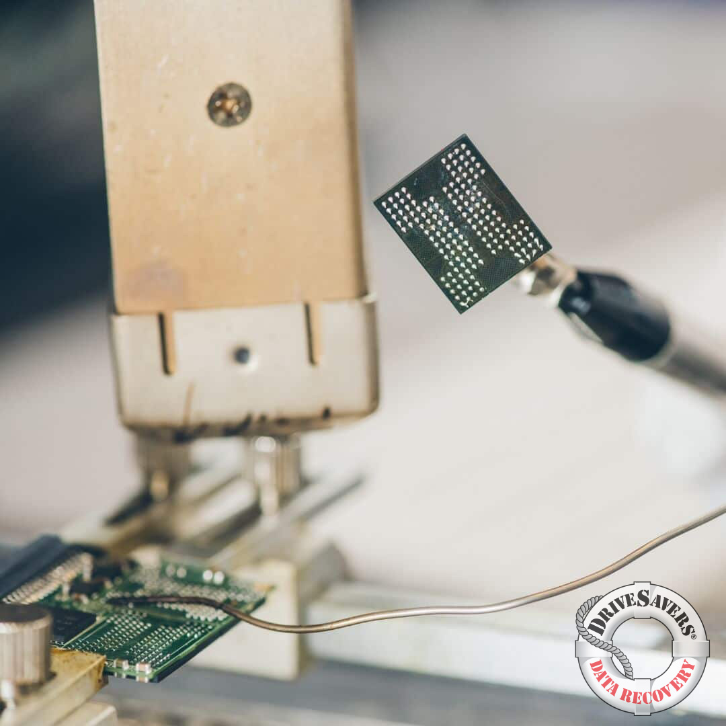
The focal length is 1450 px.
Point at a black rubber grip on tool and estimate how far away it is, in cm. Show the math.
Pixel: (617, 315)
Edges: (568, 288), (665, 343)
Apparent size = sqrt((665 - 568)**2 + (343 - 288)**2) = 112 px
True size ~ 1.5 cm
Depth = focal length * true size / apparent size = 1450 * 1.5 / 112 = 19.4 cm
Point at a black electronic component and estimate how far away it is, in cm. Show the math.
Pixel: (462, 224)
Edges: (416, 169), (509, 278)
Apparent size = sqrt((509 - 416)**2 + (278 - 169)**2) = 143 px
True size ~ 1.8 cm
Depth = focal length * true size / apparent size = 1450 * 1.8 / 143 = 18.3 cm
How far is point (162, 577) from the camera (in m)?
0.213
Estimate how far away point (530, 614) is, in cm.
21.5
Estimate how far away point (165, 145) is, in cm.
18.9
